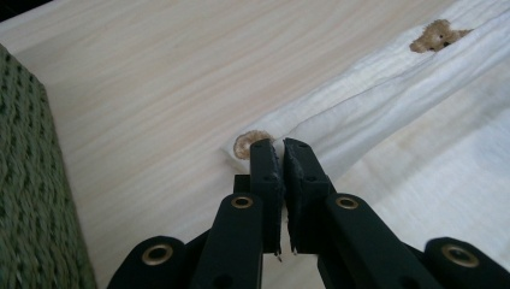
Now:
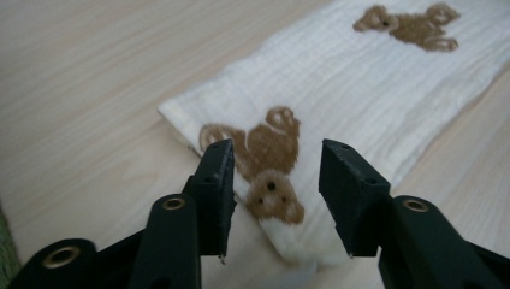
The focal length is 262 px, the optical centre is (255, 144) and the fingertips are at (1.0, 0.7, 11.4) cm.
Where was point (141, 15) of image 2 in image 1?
[219, 47]
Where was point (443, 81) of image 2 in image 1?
out of view
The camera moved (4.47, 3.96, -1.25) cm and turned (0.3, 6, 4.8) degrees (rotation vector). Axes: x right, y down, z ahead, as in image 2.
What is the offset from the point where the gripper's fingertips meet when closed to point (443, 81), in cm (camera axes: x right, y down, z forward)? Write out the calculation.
Match in image 1: out of view, so can't triangulate
Estimated depth ≈ 19.2 cm
Right of the camera = (x - centre x) · depth / focal length = (443 - 255) · 19.2 / 262 = 13.8 cm
Down from the camera = (y - centre y) · depth / focal length = (81 - 144) · 19.2 / 262 = -4.6 cm
Offset = (right, down, depth) - fingertips = (13.8, -4.6, 19.2) - (1.0, 0.7, 11.4) = (12.8, -5.3, 7.8) cm
Between the fingers? no
